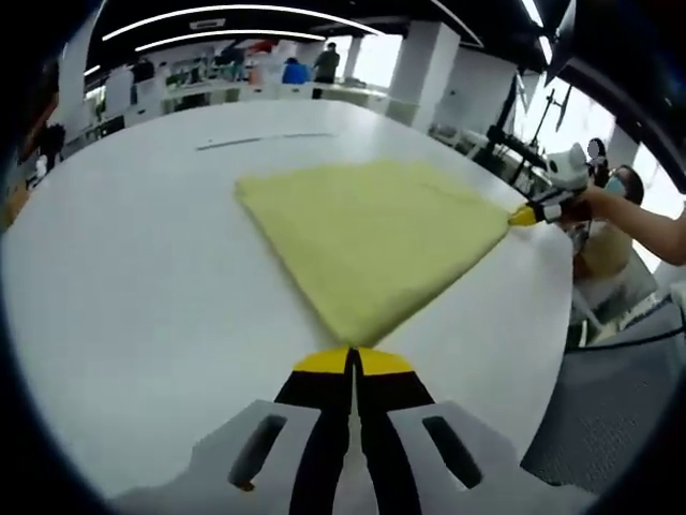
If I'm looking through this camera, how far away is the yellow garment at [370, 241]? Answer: roughly 0.211 m
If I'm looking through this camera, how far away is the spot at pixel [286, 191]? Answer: roughly 0.247 m
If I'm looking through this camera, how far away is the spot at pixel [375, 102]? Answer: roughly 2.535 m
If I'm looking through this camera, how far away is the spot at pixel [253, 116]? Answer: roughly 0.514 m
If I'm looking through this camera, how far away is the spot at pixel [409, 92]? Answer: roughly 3.303 m
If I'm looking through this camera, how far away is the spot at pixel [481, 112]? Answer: roughly 3.221 m
